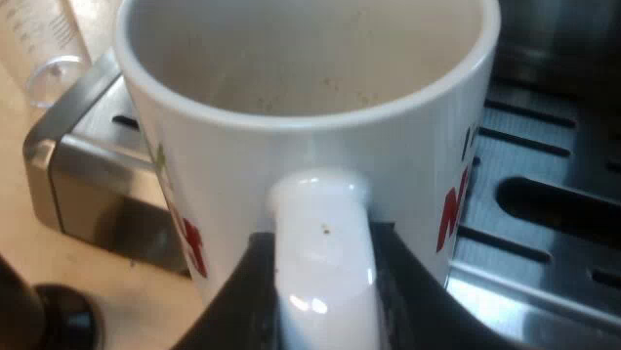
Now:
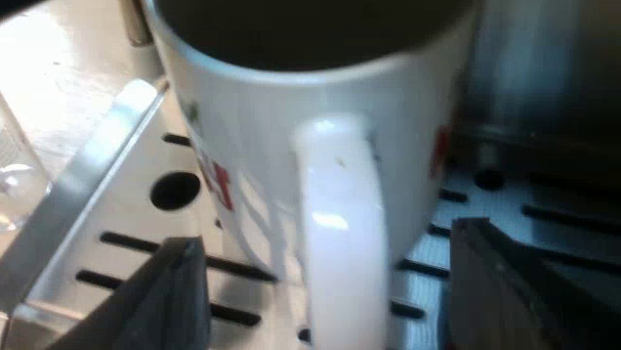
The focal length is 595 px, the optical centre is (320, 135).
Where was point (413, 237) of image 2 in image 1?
hidden
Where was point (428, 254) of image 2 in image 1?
hidden
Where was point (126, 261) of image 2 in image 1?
hidden
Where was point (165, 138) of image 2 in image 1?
hidden
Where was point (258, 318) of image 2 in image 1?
hidden
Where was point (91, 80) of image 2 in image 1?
out of view
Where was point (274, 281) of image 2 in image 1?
hidden
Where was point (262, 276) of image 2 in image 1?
hidden
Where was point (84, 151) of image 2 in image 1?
hidden
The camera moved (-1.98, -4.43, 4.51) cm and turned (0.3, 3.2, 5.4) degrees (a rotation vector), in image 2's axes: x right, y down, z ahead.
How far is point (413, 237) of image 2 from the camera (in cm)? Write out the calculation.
Same point in image 1: hidden, so can't triangulate
Estimated depth: about 19.6 cm
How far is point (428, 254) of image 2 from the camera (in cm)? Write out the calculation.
Same point in image 1: hidden, so can't triangulate
Estimated depth: about 20.1 cm
